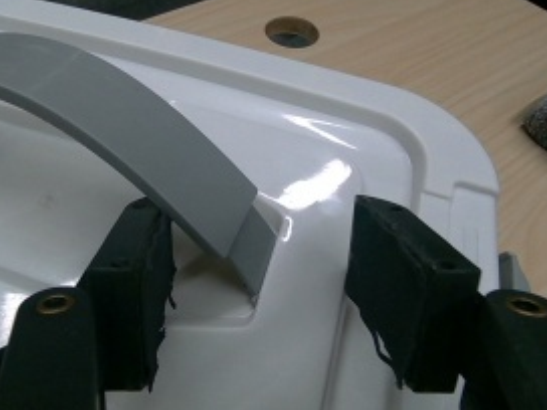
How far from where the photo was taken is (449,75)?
1.289 ft

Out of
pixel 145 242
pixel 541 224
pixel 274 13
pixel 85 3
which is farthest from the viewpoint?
pixel 85 3

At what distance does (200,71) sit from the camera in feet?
0.674

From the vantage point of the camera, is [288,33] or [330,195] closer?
[330,195]

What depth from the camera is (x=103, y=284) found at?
71 millimetres

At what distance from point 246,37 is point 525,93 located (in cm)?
24.2

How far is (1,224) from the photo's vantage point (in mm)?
156

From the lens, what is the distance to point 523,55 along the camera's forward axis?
422mm

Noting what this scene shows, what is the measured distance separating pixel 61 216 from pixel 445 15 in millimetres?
428

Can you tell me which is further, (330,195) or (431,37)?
(431,37)

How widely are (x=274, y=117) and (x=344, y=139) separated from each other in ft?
0.109

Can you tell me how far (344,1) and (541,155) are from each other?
0.234 metres

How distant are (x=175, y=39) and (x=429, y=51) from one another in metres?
0.280

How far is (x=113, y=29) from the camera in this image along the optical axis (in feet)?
0.688

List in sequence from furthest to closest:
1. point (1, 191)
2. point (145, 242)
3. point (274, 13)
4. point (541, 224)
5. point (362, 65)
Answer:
point (274, 13)
point (362, 65)
point (541, 224)
point (1, 191)
point (145, 242)

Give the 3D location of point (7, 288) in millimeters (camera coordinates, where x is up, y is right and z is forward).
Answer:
(-29, -91, 140)

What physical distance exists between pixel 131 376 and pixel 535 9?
0.544 m

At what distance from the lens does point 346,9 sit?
0.438 meters

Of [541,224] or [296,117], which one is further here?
[541,224]

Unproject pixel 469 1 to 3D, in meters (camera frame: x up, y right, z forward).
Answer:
(0.209, 0.199, 0.471)

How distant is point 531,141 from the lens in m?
0.355

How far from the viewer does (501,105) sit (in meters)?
0.376

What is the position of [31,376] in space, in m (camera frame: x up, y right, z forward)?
(-0.021, -0.030, 0.050)
